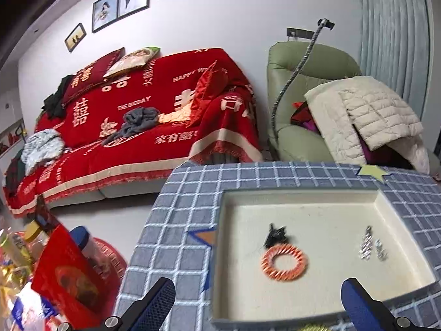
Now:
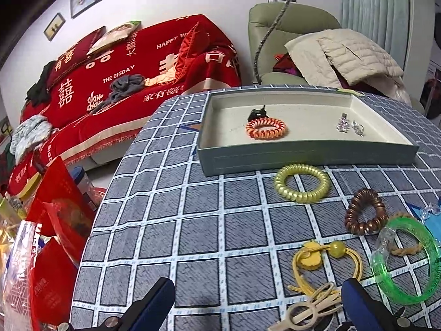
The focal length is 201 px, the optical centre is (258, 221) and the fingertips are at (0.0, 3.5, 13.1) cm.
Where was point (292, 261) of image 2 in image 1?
out of view
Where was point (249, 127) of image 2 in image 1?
[265, 261]
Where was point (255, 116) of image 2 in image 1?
[272, 240]
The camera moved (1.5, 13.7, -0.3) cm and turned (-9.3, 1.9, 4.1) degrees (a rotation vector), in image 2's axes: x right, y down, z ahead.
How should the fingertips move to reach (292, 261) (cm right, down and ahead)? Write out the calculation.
Match in image 1: out of view, so can't triangulate
Depth by eye ≈ 14.2 cm
Right of the camera = (x − centre x) × depth ÷ focal length = (292 − 258) × 14.2 ÷ 201 = 2.4 cm
Down from the camera = (y − centre y) × depth ÷ focal length = (261 − 221) × 14.2 ÷ 201 = 2.8 cm
From the fingertips = (right, down, depth) − fingertips = (2.4, 2.8, 14.2) − (0.0, 3.5, 13.1) = (2.4, -0.7, 1.1) cm
Would the fingertips close on that exact spot? maybe
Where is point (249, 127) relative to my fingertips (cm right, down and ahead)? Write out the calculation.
Match in image 1: (265, 261)
Lens distortion: too large to triangulate
Depth by eye ≈ 25.0 cm
Right of the camera ≈ -1.2 cm
Down from the camera ≈ -12.7 cm
From the fingertips = (right, down, depth) − fingertips = (-1.2, -12.7, 25.0) − (0.0, 3.5, 13.1) = (-1.2, -16.2, 11.9) cm
Would the fingertips close on that exact spot? no
